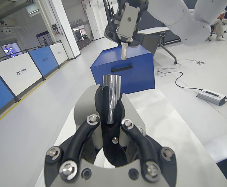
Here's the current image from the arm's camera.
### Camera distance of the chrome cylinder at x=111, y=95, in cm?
11.1 cm

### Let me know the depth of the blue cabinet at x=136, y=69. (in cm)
72.2 cm

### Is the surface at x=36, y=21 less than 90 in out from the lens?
nope

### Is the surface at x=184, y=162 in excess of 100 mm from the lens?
yep

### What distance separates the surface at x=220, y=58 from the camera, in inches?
85.8 in

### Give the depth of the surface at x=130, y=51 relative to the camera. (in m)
0.880 m

